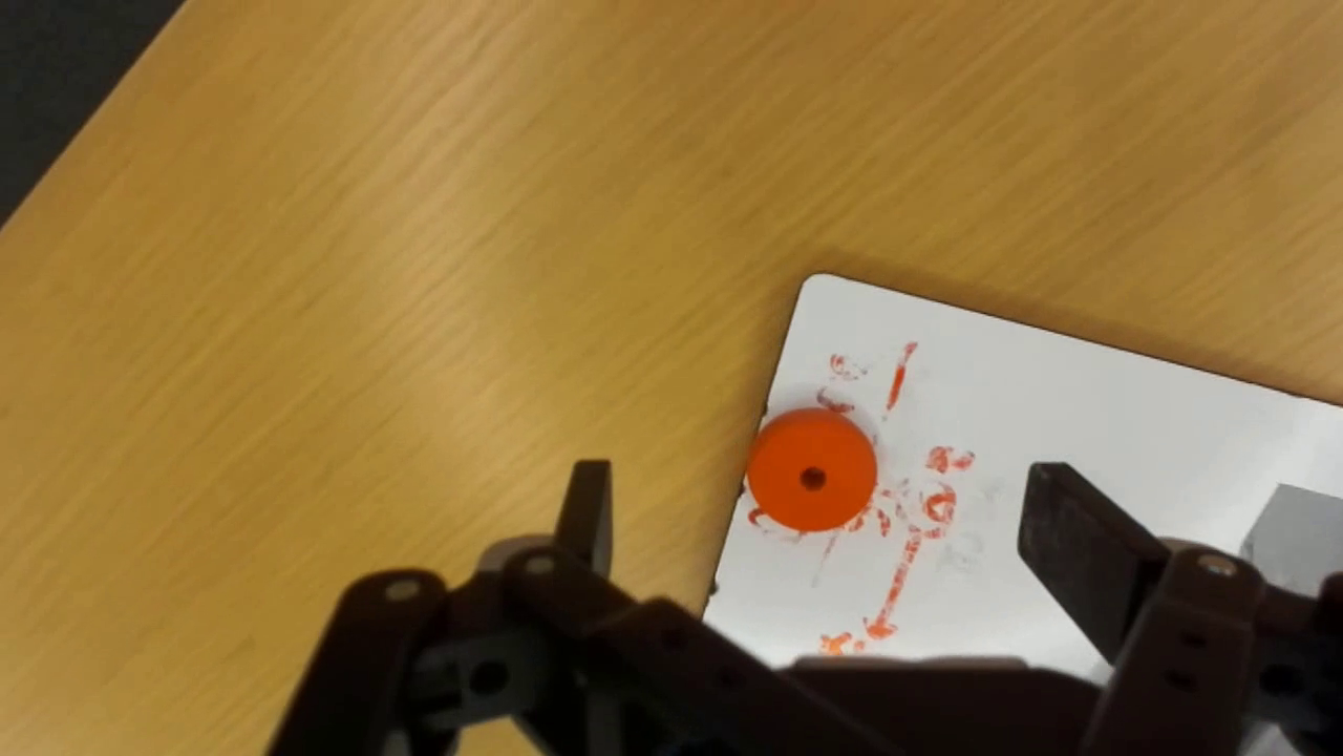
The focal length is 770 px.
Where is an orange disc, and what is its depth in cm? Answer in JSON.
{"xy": [813, 458], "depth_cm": 22.3}
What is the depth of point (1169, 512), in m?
0.23
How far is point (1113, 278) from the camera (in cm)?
21.5
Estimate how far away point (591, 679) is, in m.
0.10
